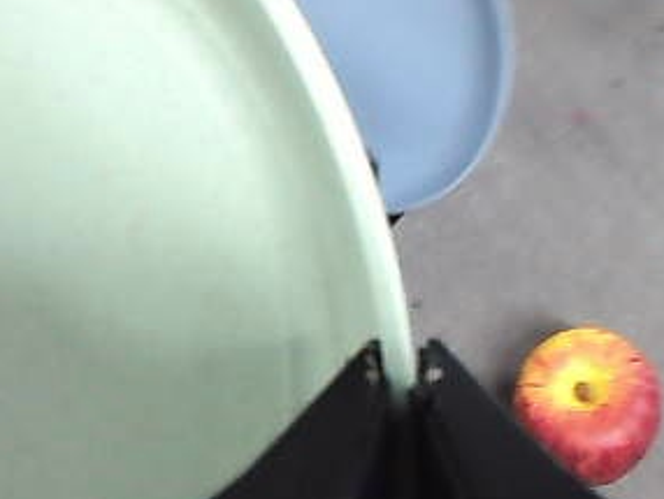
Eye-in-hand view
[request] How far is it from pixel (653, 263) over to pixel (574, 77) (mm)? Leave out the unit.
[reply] 135
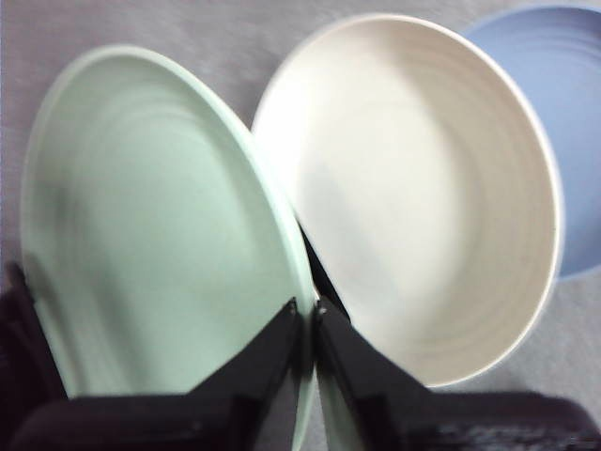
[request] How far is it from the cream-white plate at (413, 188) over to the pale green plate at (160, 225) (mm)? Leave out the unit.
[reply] 140
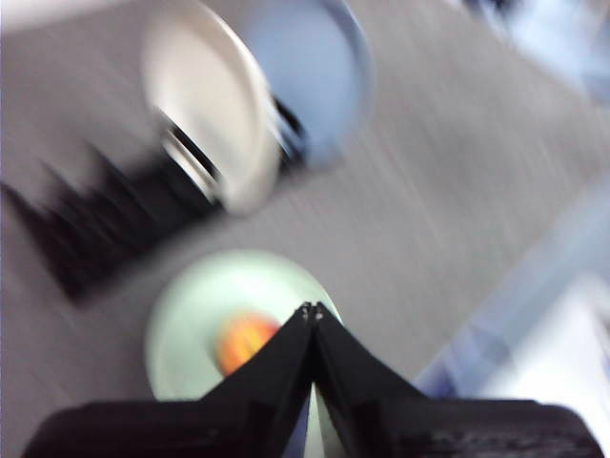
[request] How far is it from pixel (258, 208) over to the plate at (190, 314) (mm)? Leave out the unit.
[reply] 173
